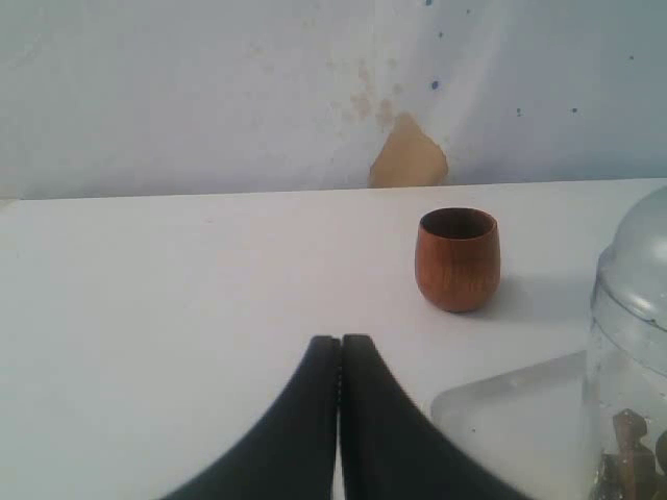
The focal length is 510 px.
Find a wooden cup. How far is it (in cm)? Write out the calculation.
Location: (456, 254)
Edges: (457, 208), (457, 311)
Size in the image = 311 − 208 = 103 px
True size ≈ 9.0 cm
Depth = focal length × true size ÷ size in the image = 510 × 9.0 ÷ 103 = 44.6 cm
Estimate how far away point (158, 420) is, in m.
0.37
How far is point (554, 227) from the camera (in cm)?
56.4
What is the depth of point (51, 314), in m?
0.49
